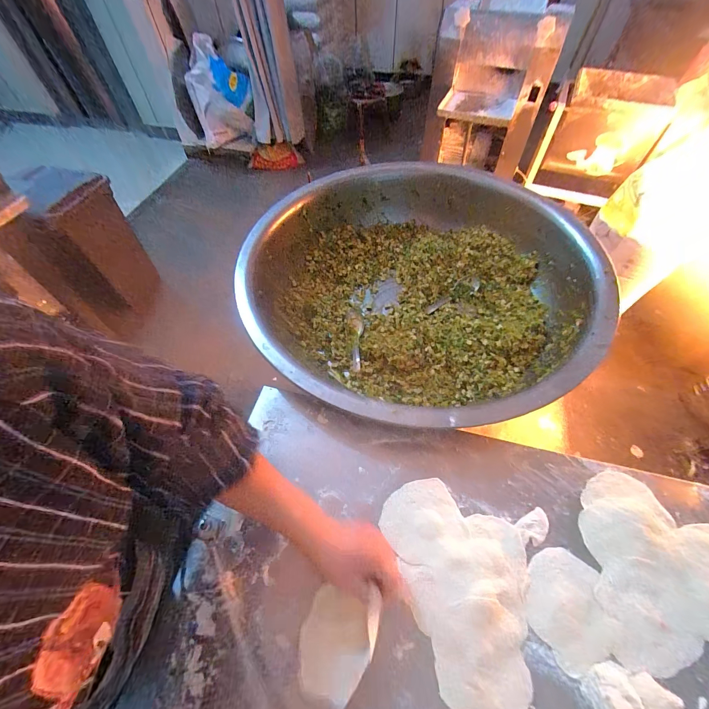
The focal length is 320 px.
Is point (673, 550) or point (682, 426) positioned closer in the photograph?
point (673, 550)

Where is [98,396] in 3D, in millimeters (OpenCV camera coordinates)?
(-172, 28, 217)

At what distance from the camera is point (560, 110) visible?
1.529m

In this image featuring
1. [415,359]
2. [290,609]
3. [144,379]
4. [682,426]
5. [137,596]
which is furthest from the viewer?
[682,426]

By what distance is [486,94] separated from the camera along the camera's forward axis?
5.099 ft

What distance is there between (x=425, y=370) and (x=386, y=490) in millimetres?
299

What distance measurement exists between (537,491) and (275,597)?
1.242 ft

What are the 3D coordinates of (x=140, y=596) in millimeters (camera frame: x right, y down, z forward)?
(-234, 265, 354)

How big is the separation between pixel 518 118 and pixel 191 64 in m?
2.034

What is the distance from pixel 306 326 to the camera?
0.780 metres

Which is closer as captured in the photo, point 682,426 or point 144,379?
point 144,379

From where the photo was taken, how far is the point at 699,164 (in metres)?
1.389

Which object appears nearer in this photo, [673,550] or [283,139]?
[673,550]

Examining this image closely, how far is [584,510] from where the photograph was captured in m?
0.443

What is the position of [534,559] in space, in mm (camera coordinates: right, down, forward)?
(230, 261, 413)

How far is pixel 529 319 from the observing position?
2.348ft

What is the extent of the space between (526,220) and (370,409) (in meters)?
0.652

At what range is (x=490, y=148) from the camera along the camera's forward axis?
5.808ft

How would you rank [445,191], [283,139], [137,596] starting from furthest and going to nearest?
[283,139]
[445,191]
[137,596]

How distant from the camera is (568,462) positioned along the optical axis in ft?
1.603

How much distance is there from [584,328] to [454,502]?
403 mm

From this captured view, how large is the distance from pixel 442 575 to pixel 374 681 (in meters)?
0.129

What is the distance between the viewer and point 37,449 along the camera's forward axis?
0.177 meters
